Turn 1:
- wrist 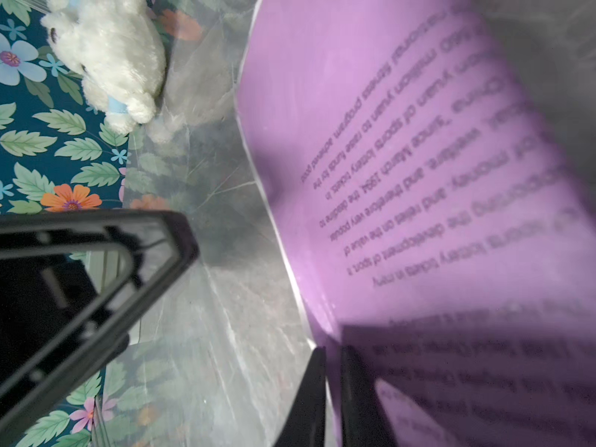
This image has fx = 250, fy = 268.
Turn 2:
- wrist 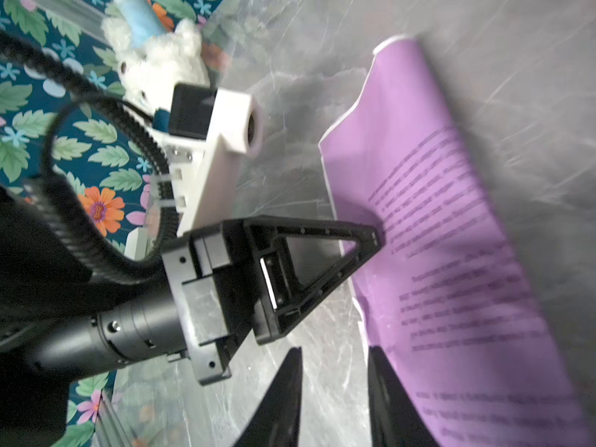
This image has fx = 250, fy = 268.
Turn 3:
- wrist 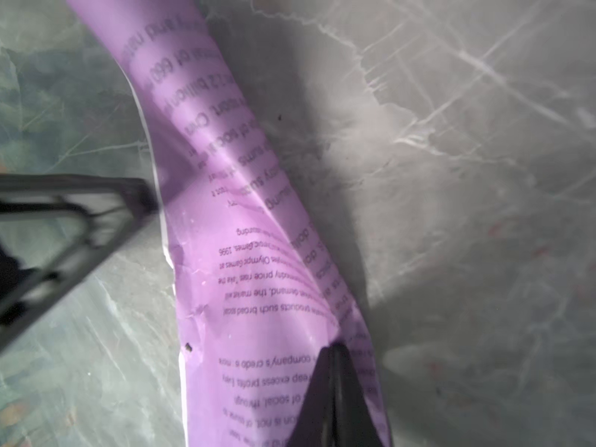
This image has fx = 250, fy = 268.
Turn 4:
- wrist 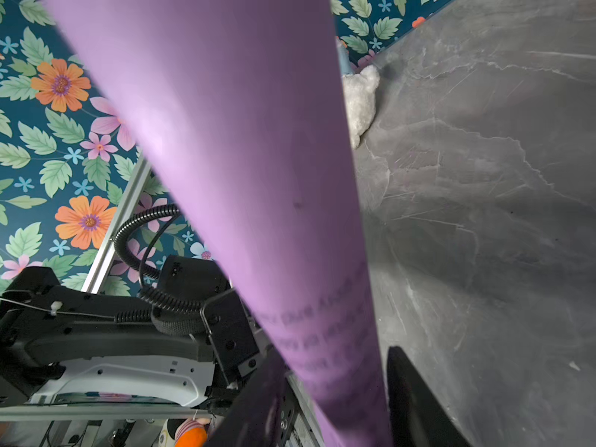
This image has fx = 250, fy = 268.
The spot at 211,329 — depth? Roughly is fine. Maybe 0.18m.
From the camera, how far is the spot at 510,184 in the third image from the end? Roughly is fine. 0.11m.
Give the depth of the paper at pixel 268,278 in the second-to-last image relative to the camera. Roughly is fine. Somewhere near 0.09m.
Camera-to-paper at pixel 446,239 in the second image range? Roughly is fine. Depth: 0.12m.
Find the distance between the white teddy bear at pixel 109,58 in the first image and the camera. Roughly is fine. It's 0.32m away.
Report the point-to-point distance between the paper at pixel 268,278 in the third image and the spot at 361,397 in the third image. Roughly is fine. I get 0.05m.
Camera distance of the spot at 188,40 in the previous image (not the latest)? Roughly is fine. It's about 0.09m away.
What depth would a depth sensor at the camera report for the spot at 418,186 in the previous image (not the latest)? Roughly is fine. Maybe 0.07m.
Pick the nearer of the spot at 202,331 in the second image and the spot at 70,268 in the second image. It looks like the spot at 202,331 in the second image is nearer.
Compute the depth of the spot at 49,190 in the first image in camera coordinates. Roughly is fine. I'd say 0.56m.
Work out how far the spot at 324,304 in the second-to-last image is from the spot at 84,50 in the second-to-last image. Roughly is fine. approx 0.19m
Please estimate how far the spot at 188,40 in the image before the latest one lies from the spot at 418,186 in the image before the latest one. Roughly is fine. Approximately 0.09m.
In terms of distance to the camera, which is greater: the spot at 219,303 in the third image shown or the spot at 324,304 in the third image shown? That would be the spot at 219,303 in the third image shown.
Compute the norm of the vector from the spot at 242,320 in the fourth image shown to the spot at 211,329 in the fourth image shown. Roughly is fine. Looks like 0.02m.
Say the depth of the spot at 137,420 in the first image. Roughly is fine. 0.31m from the camera.
